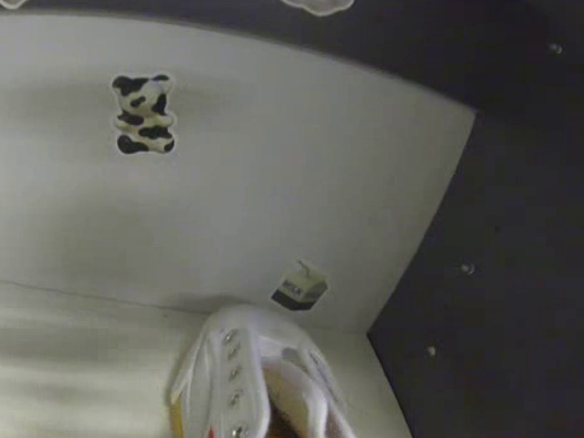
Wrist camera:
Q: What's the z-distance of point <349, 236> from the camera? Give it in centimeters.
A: 27.3 cm.
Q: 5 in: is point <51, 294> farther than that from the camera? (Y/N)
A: Y.
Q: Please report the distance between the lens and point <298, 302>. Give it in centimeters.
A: 28.9 cm or so.
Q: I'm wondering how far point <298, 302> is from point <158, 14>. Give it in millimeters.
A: ~228 mm
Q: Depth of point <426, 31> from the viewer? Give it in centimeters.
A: I'd estimate 22.1 cm.
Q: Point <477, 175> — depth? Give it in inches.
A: It's 9.6 in away.
